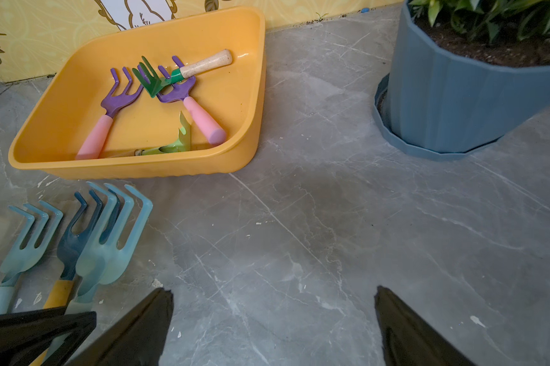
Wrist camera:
<question>From the wrist camera, does the orange storage box near (64, 168) show up left or right of the gripper?</question>
<answer>left</answer>
<question>How far away does the orange storage box near (64, 168) sit from the point where this was shot (mm)? Leave out the unit.</question>
<answer>272</answer>
